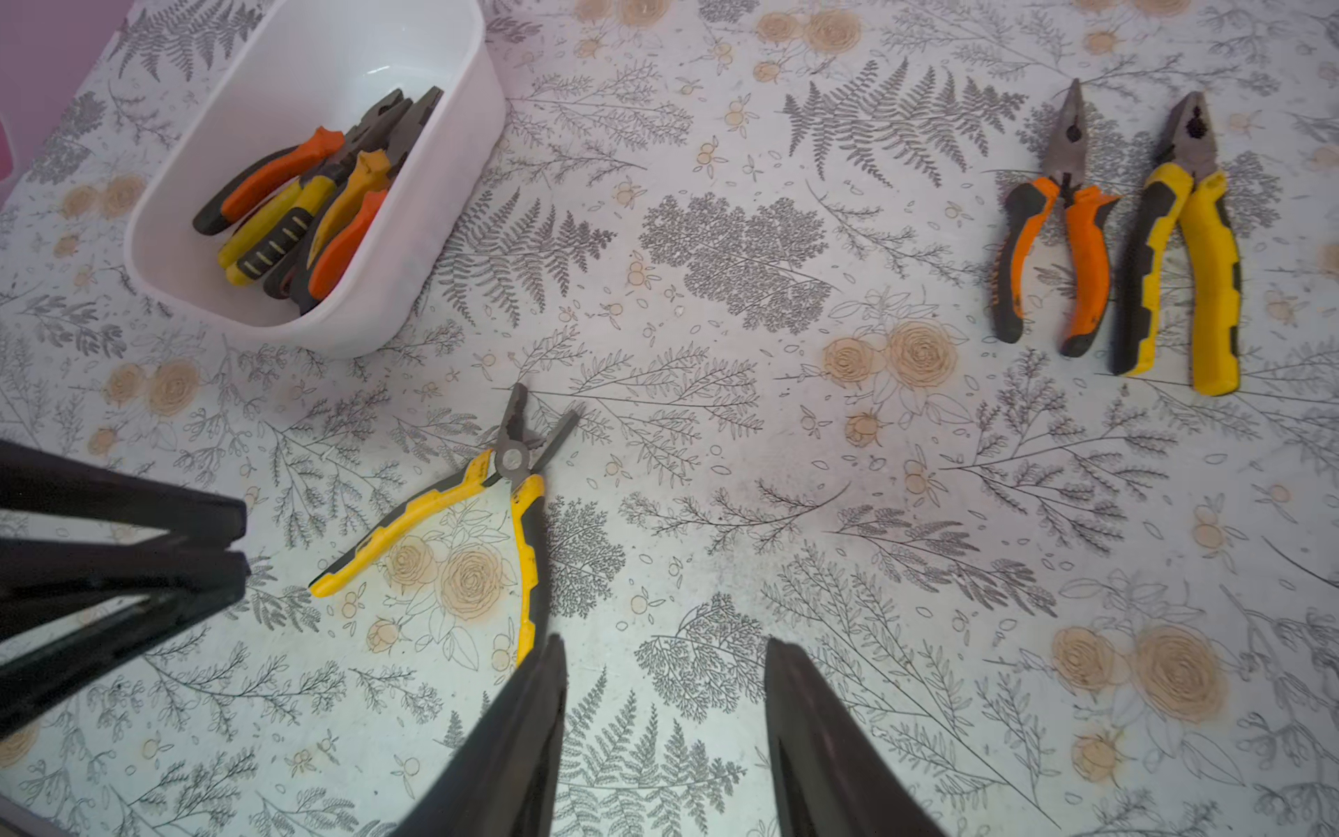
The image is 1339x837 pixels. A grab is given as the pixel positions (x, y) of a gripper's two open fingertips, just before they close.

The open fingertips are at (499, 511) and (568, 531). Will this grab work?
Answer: Yes

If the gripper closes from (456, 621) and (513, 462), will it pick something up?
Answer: No

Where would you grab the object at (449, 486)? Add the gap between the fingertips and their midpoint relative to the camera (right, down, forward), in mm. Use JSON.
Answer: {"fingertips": [[452, 534], [478, 439]], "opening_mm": 53, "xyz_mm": [-115, 42, 281]}

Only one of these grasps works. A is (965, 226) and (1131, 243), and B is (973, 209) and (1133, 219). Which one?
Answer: B

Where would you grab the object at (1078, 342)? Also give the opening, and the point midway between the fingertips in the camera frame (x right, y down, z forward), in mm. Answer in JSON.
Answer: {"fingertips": [[983, 204], [1120, 225]], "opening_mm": 74, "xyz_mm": [234, -109, 281]}

